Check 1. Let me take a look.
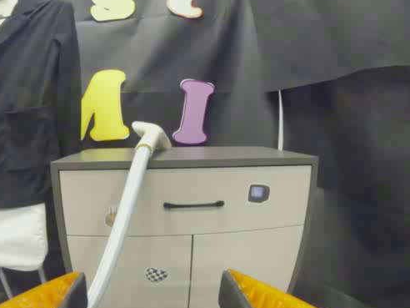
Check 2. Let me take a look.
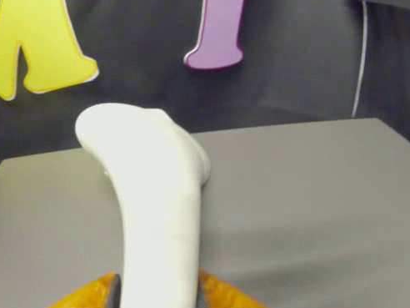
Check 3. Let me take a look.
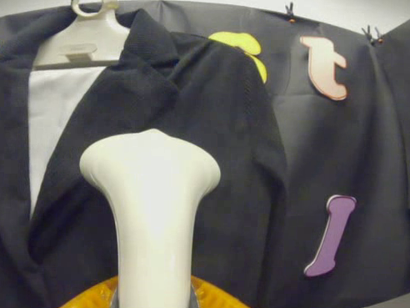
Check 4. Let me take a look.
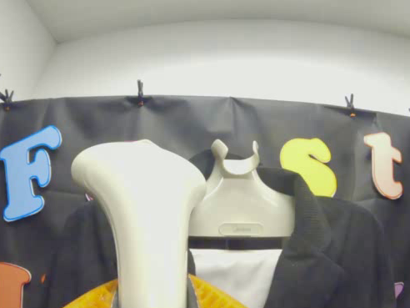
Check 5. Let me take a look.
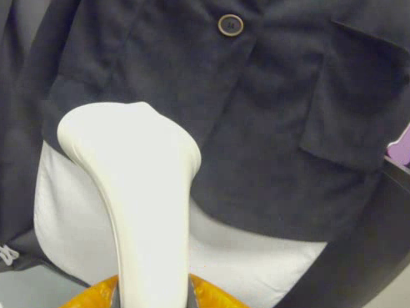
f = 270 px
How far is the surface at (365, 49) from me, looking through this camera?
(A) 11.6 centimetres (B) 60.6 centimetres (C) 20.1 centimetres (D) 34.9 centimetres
C

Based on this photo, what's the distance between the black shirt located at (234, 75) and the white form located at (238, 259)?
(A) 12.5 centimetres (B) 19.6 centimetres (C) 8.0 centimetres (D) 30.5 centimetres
B

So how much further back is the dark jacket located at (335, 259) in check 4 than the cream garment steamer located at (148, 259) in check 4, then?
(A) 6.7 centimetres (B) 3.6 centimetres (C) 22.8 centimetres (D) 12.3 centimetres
D

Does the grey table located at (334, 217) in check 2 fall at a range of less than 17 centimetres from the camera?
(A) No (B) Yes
A

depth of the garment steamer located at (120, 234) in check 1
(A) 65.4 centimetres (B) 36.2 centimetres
B

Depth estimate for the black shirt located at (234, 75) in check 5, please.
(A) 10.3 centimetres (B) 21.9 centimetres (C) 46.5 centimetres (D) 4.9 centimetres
B

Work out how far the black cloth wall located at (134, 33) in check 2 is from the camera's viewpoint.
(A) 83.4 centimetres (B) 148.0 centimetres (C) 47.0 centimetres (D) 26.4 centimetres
C

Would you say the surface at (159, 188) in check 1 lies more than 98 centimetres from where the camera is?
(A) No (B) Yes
A

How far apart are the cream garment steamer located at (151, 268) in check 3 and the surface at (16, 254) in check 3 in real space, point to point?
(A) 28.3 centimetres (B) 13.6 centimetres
B

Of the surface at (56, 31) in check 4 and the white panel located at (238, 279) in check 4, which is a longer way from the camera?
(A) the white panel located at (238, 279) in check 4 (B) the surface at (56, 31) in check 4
B

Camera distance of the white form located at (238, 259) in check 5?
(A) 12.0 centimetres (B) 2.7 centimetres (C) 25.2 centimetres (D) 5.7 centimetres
C

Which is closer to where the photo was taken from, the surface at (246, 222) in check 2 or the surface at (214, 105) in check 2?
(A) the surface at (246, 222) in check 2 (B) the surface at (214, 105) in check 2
A

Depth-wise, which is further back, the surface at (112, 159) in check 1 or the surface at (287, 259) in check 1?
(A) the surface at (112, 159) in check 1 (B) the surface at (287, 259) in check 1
B

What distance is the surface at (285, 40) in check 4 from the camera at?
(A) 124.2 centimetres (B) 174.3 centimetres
B

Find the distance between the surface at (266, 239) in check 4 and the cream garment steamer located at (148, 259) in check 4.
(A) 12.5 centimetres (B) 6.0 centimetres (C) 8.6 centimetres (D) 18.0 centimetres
D

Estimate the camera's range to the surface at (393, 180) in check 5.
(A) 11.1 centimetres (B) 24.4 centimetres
B

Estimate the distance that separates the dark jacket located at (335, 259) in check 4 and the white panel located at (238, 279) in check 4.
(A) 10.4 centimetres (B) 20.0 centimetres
A

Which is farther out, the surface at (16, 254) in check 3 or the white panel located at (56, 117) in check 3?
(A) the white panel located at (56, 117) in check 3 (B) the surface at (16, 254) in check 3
A

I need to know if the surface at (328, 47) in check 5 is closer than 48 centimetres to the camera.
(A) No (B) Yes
B

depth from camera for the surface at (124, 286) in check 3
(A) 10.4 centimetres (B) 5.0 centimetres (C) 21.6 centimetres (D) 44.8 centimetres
A

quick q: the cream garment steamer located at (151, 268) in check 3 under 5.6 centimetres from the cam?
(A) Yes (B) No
B

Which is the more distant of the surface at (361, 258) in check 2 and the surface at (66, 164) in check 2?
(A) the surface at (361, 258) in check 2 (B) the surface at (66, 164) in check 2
B

